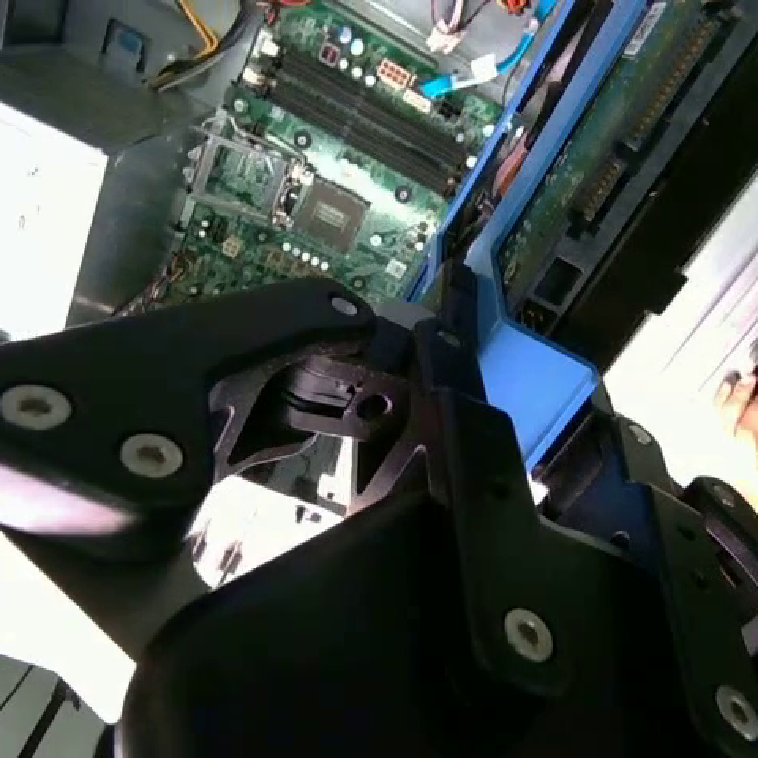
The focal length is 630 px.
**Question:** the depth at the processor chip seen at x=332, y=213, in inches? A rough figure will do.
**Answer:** About 17 in

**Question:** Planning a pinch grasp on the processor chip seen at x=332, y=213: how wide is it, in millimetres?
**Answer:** About 42 mm

